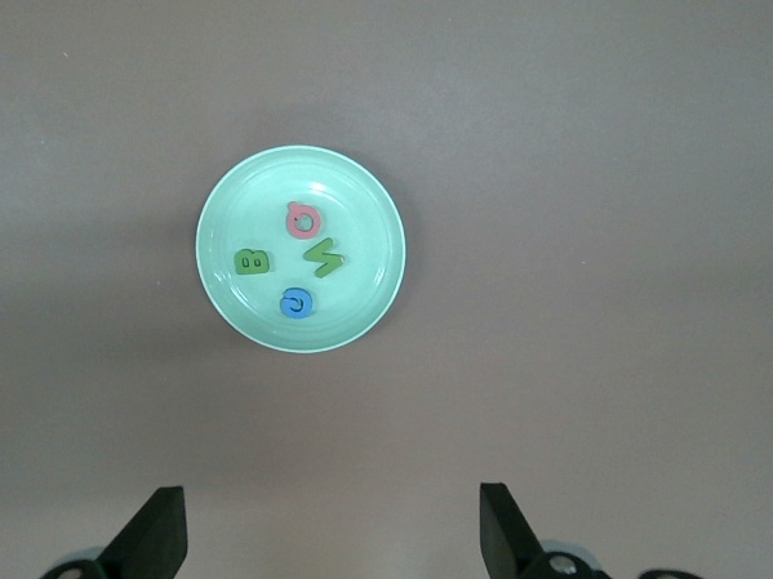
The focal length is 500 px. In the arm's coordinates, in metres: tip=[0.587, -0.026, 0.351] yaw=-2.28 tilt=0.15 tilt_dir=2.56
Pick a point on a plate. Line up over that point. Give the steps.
Plate: pixel (227, 194)
Going straight down, the gripper lands at: (344, 279)
Gap right in the image: about -0.107 m
Gap up in the image: about 0.086 m
Image right, in the arm's axes = (cos(yaw), sin(yaw)) = (cos(-2.28), sin(-2.28)) = (-0.651, -0.759)
Image up, in the arm's axes = (-sin(yaw), cos(yaw)) = (0.759, -0.651)
Move = gap right * image right + gap up * image up = -0.107 * (-0.651, -0.759) + 0.086 * (0.759, -0.651) = (0.135, 0.025) m
Target = tip + move = (0.587, -0.026) + (0.135, 0.025) = (0.722, -0.001) m
Length of the move = sqrt(0.135^2 + 0.025^2) = 0.137 m
Already lined up (within 0.02 m)? 0.137 >= 0.02, so no
